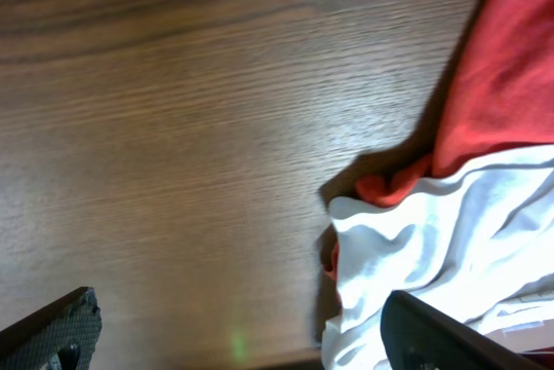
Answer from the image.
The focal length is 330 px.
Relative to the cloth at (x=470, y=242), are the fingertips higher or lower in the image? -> In the image, the fingertips appear lower than the cloth at (x=470, y=242).
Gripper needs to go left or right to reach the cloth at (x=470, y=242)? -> Looks like right.
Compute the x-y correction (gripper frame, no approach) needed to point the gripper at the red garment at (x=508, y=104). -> Move 4.6 in right and 1.7 in up.
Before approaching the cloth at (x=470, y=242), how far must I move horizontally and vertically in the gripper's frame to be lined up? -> Move 4.9 in right and 1.2 in down.
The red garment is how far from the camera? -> About 5.7 in from the camera.
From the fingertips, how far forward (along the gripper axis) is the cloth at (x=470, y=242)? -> 3.1 in in the pointing direction.
